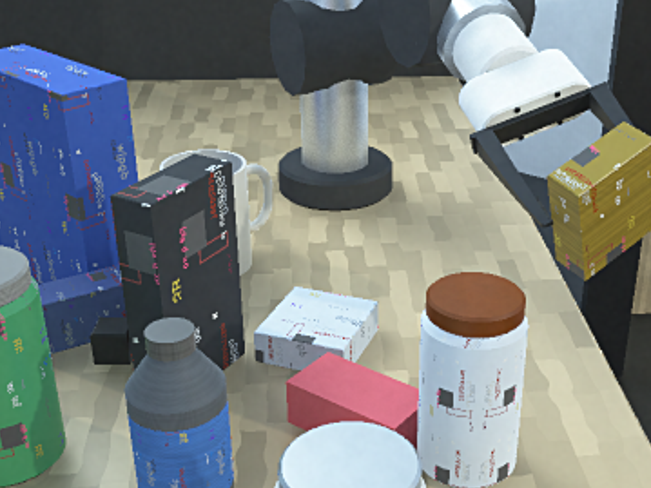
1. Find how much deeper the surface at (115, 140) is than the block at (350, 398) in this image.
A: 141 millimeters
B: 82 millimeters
A
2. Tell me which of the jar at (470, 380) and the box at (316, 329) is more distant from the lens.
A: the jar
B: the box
B
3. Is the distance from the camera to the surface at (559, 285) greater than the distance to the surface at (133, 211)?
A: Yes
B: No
A
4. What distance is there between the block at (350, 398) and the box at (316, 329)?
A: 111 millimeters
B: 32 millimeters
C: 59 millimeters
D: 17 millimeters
A
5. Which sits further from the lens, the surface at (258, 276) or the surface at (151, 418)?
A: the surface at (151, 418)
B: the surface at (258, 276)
B
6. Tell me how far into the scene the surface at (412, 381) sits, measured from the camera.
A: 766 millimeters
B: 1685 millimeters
A
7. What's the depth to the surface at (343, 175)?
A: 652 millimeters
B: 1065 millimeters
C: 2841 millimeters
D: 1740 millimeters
B
